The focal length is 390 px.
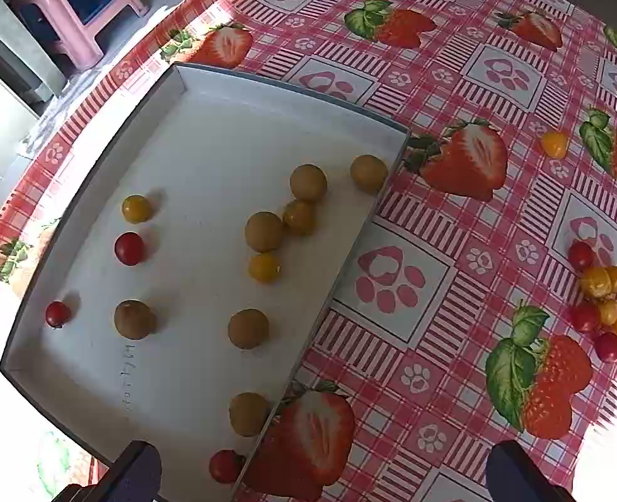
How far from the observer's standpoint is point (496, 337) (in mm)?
235

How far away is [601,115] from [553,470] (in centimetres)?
33.8

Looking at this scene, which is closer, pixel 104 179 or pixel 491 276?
pixel 491 276

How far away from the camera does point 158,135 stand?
12.17 inches

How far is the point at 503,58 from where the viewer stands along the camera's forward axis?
1.049ft

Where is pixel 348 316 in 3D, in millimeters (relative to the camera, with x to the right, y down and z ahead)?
(26, 42, 248)

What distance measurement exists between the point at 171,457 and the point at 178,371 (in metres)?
0.059

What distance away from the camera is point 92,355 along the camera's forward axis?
249 millimetres

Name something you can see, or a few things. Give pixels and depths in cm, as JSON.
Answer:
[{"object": "white shallow tray", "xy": [230, 112], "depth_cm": 31.0}]

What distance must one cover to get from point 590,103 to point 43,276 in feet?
1.707

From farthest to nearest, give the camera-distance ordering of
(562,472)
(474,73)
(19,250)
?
(474,73) > (19,250) > (562,472)

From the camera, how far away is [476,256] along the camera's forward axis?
25.6cm

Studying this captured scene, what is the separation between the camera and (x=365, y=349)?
24.0cm

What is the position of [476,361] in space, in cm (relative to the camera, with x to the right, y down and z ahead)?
(11.1, 6.9, 23.1)

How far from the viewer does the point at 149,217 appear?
0.281m

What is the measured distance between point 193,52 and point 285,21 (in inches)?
3.84

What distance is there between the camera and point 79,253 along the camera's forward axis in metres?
0.279
